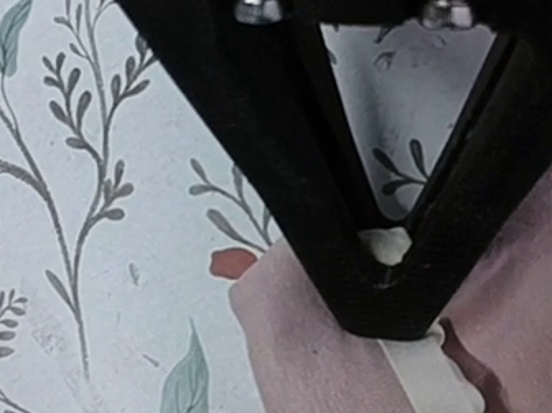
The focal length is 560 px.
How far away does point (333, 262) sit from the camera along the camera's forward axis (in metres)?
0.09

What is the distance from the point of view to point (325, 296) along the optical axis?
95 millimetres

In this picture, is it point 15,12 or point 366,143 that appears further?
point 15,12

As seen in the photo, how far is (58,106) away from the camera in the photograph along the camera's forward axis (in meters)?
0.14

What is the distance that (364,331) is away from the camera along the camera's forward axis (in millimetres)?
99

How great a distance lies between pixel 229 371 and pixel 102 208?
4.7cm

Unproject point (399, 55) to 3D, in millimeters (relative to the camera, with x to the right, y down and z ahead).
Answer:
(28, -35, 125)

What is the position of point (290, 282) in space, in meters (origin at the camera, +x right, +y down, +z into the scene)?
(0.003, 0.015, 0.108)

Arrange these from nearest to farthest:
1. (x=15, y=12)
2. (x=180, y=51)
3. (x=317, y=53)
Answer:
(x=180, y=51) < (x=317, y=53) < (x=15, y=12)

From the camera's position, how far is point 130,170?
12.8 centimetres

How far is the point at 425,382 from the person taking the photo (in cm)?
9.8

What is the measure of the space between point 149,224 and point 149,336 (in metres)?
0.03

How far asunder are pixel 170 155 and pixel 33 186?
0.121 feet

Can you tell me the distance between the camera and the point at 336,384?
3.90 inches

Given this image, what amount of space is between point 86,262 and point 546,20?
0.11 metres

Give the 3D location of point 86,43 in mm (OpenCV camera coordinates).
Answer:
(-50, -41, 137)

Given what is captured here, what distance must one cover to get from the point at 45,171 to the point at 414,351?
95 millimetres

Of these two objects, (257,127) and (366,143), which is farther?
(366,143)

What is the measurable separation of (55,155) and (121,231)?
2.7cm

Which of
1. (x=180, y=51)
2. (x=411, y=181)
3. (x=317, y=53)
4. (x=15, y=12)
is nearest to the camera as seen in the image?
(x=180, y=51)

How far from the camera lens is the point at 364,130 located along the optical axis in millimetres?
122

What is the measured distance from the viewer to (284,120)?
0.242 feet

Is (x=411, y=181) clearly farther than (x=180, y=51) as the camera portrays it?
Yes
